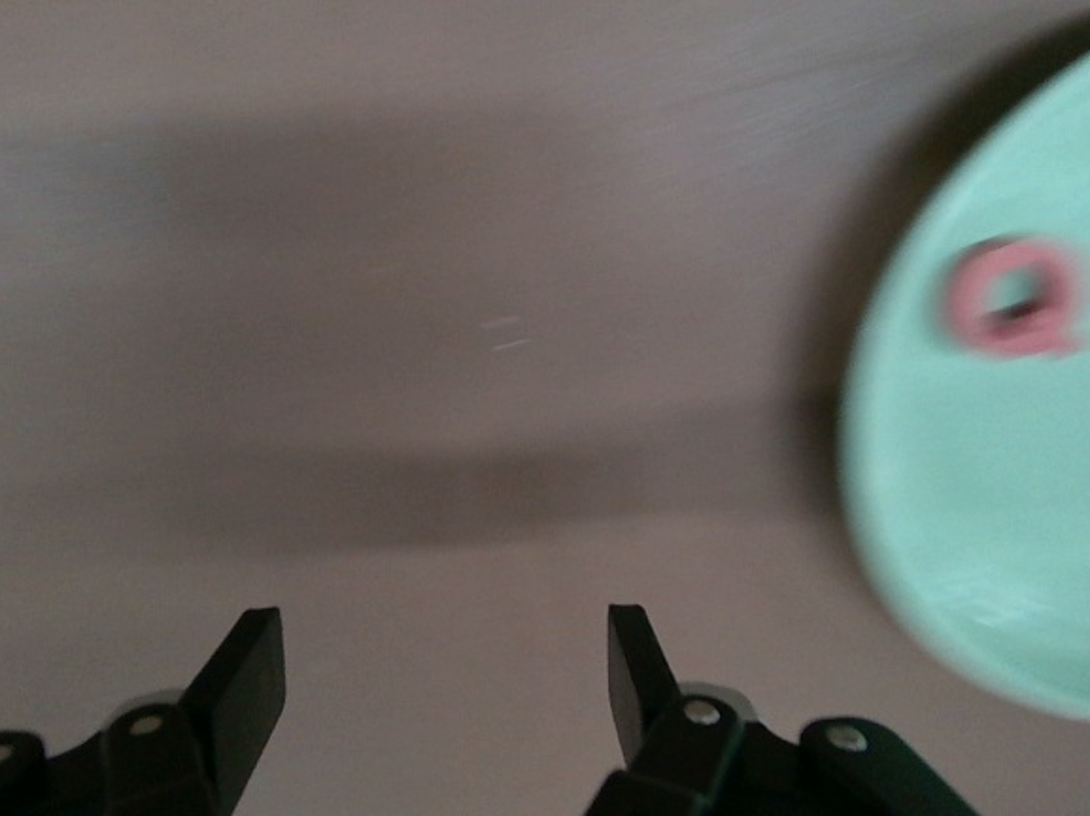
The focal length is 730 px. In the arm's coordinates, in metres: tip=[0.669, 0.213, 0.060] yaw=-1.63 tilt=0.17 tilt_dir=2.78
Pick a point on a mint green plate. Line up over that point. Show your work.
Mint green plate: at (968, 442)
Where the gripper would land: (464, 507)
Gap right in the picture: about 0.142 m
Gap up in the picture: about 0.023 m
Picture right, in the arm's axes = (cos(yaw), sin(yaw)) = (cos(-1.63), sin(-1.63)) = (-0.059, -0.998)
Picture up, in the arm's axes = (-sin(yaw), cos(yaw)) = (0.998, -0.059)
Move = gap right * picture right + gap up * picture up = 0.142 * (-0.059, -0.998) + 0.023 * (0.998, -0.059) = (0.015, -0.143) m
Target = tip + move = (0.669, 0.213) + (0.015, -0.143) = (0.684, 0.070) m
Length of the move = sqrt(0.015^2 + (-0.143)^2) = 0.144 m
Lined up already (within 0.02 m)? 0.144 >= 0.02, so no
